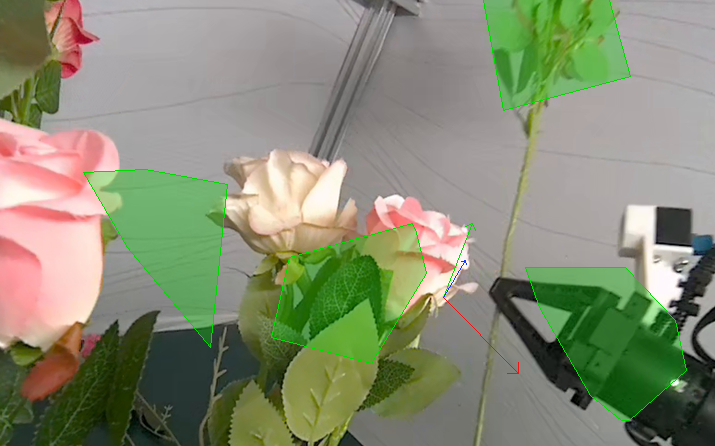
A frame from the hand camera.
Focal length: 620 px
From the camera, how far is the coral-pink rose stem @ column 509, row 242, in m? 0.872
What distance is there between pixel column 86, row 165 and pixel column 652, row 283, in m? 0.385
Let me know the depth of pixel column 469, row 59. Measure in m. 0.934
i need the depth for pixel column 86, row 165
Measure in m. 0.168
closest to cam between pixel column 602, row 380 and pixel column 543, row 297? pixel column 602, row 380
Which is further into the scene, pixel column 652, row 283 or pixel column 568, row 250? pixel column 568, row 250
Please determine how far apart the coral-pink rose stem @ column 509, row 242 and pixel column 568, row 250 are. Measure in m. 0.087
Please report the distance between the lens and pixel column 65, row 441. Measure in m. 0.201
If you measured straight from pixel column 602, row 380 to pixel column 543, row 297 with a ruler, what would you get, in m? 0.079
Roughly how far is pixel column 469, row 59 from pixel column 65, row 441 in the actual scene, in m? 0.826
